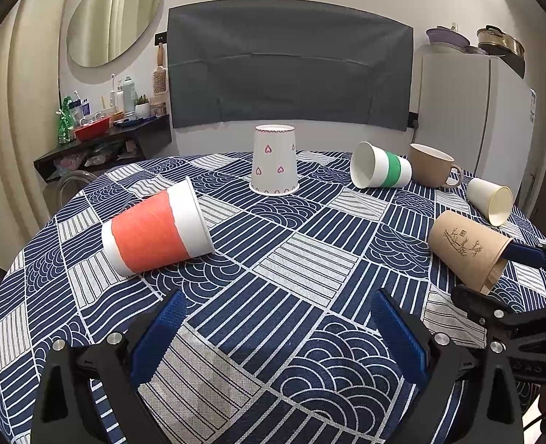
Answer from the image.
1. distance from camera to the point at (263, 93)?
around 87.9 cm
2. Depth of the point at (297, 307) from the viewer?
around 16.4 cm
3. Where along the depth axis is the point at (119, 240), counting from the camera?
around 15.3 cm
4. Which object lies further away from the lens, the point at (365, 166) or the point at (412, 222)?
the point at (365, 166)
5. Tell me the distance from the viewpoint to the point at (338, 184).
around 34.8 cm
